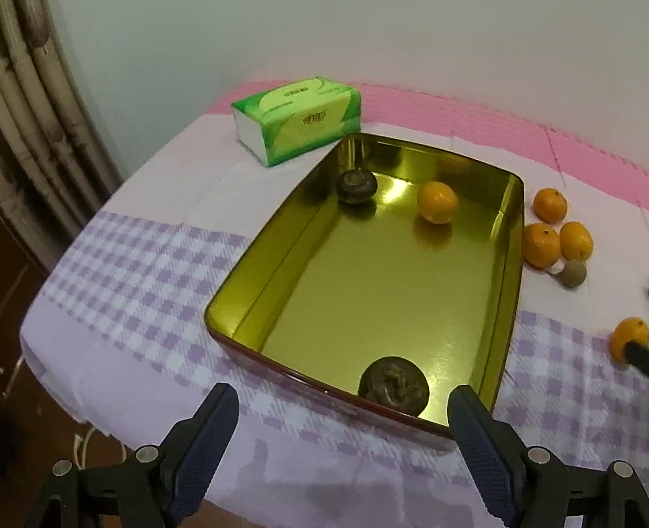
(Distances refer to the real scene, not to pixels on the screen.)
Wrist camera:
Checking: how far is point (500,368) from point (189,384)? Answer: The real-world distance between point (500,368) and point (189,384) is approximately 20 centimetres.
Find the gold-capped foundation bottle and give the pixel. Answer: I don't see the gold-capped foundation bottle anywhere in the frame.
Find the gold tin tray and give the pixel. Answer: (368,279)
